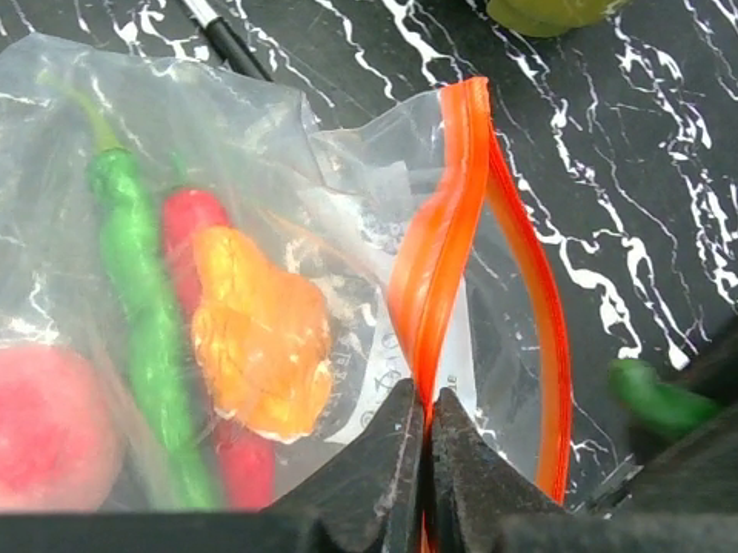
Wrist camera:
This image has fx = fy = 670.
| larger camera distance the spot at pixel (149,378) or the spot at pixel (563,34) | The spot at pixel (563,34). |
| camera-to-spot at pixel (342,94) distance | 37.1 cm. |
| the spot at pixel (695,218) depth | 44.6 cm. |
| the spot at pixel (349,476) distance from viewpoint | 9.2 cm. |
| which farther the spot at pixel (265,447) vs the spot at pixel (708,26) | The spot at pixel (708,26). |
| line length the spot at pixel (708,26) to the spot at pixel (342,94) | 30.8 cm. |
